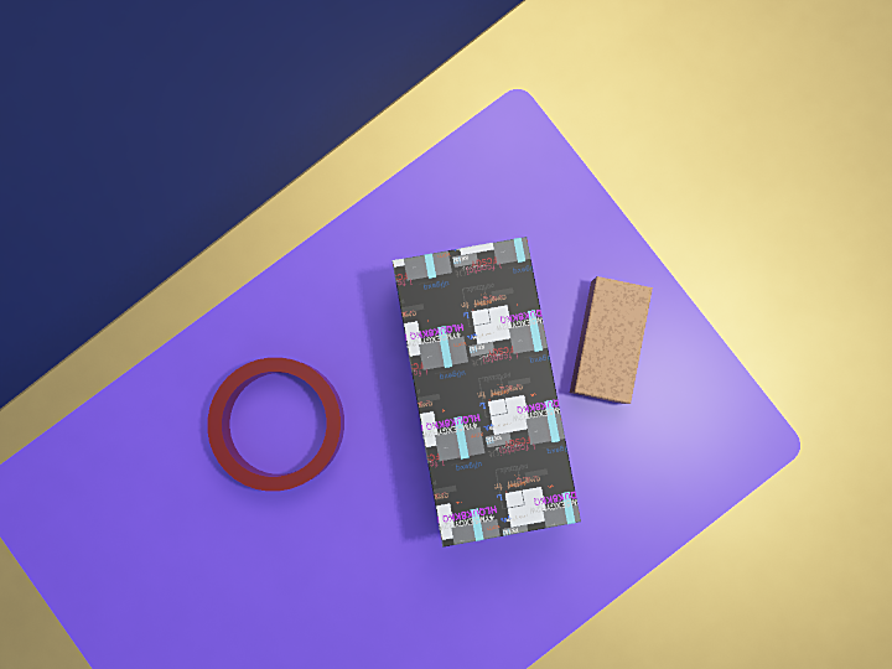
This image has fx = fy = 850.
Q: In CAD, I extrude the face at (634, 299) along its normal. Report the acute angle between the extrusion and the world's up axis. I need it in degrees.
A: 0
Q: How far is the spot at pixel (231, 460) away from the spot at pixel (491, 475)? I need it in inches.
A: 7.5
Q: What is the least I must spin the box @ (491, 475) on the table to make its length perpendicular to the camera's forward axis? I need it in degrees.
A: 80
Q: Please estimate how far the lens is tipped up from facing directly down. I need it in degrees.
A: 5
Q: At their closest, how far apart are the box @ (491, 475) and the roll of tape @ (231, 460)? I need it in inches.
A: 2.3
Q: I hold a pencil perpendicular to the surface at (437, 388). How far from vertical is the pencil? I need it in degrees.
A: 0
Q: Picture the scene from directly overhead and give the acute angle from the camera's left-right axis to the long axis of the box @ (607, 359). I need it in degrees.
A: 78
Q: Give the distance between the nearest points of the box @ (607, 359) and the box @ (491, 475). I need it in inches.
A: 0.7
